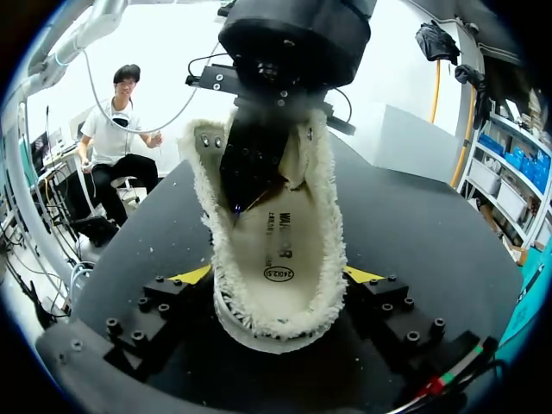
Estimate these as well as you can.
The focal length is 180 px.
The estimated depth of the spot at <243, 129> from the camera is 12.3 cm.
The estimated depth of the spot at <208, 190> from the camera is 9.9 cm.
The estimated depth of the spot at <167, 226> from the camera is 15.8 cm.
The estimated depth of the spot at <226, 153> from the camera is 13.2 cm.
The estimated depth of the spot at <347, 72> from the camera is 7.0 cm.
The estimated depth of the spot at <244, 130> from the camera is 12.4 cm.
Along the camera's viewing axis, the spot at <214, 166> is 13.4 cm out.
